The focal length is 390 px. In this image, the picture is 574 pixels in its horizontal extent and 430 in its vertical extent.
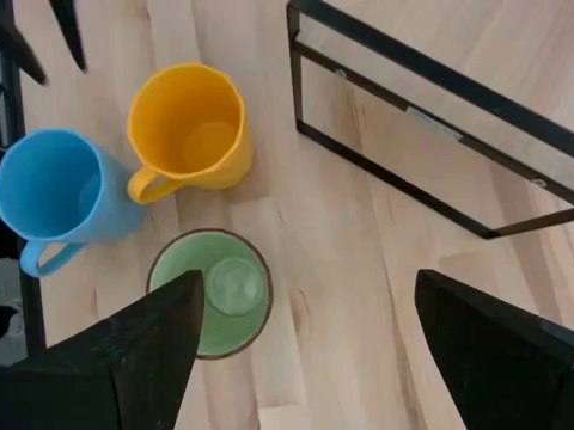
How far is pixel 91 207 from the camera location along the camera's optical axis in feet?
1.246

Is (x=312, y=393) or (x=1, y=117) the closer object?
(x=312, y=393)

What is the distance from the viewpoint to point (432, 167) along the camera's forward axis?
0.366 metres

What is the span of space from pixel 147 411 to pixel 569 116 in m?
0.252

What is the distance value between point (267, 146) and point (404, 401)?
266mm

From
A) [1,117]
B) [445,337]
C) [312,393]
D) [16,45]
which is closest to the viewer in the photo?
[445,337]

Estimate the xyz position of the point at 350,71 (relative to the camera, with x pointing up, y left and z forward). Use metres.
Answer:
(0.084, -0.037, 0.227)

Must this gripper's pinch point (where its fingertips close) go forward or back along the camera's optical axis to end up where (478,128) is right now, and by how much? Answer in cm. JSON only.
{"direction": "forward", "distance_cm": 10.2}

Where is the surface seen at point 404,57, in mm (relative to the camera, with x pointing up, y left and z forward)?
(80, -60, 198)

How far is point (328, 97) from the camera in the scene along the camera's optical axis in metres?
0.382

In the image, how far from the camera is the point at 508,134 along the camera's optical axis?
0.201 meters

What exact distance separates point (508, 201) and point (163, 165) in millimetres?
308

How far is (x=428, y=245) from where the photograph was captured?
0.358 meters

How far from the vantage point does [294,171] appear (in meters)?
0.374

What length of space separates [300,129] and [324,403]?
0.254 metres

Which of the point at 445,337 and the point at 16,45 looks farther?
the point at 16,45

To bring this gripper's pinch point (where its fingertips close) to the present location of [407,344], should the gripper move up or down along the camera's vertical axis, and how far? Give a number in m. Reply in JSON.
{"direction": "down", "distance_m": 0.097}

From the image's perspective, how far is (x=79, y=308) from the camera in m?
0.368

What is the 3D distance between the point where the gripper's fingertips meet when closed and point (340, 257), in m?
0.256

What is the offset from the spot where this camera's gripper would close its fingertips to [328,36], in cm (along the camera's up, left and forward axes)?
(11.6, -1.4, 10.2)

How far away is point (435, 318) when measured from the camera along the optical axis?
96 mm

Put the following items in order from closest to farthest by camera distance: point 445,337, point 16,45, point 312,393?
point 445,337 → point 16,45 → point 312,393

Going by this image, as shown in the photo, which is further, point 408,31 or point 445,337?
point 408,31

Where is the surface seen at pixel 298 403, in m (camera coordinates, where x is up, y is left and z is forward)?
(-0.170, -0.010, 0.348)

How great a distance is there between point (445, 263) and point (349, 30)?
0.236 meters

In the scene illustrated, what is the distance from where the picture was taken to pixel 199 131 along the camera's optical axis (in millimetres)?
381

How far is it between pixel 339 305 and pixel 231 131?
19.5 centimetres
